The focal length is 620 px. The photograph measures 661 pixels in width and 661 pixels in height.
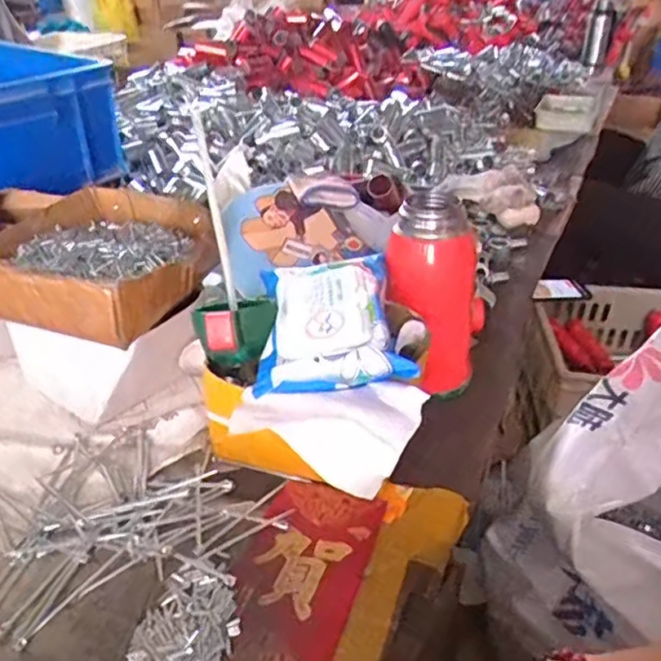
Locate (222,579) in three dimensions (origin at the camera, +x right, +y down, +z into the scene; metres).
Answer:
(-0.073, 0.169, 0.419)

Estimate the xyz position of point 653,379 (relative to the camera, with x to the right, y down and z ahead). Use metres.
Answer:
(0.324, 0.050, 0.619)

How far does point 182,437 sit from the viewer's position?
554 millimetres

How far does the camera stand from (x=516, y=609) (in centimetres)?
75.1

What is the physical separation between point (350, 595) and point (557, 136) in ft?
4.216

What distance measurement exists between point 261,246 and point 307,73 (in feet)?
2.073

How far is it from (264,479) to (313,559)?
0.302ft

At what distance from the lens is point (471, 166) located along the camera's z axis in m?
0.982

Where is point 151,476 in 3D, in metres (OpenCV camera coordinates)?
(-0.146, 0.119, 0.505)

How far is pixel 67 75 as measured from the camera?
71.3 cm

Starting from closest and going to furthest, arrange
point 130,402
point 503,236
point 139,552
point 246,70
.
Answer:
point 139,552 → point 130,402 → point 503,236 → point 246,70

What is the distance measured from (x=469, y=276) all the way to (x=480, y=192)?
0.438 metres

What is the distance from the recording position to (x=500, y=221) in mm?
893

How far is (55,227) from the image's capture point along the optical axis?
0.603 m

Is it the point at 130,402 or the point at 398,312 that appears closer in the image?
the point at 398,312

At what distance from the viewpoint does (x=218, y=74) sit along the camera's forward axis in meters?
1.149

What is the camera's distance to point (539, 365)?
1.210 m

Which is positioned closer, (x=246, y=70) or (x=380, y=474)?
(x=380, y=474)

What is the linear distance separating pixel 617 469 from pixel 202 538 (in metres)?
0.364

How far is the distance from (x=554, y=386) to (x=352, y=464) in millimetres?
804

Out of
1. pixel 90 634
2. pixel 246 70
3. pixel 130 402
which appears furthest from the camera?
pixel 246 70

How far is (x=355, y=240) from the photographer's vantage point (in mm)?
694

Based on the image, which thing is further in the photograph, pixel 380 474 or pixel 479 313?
pixel 479 313
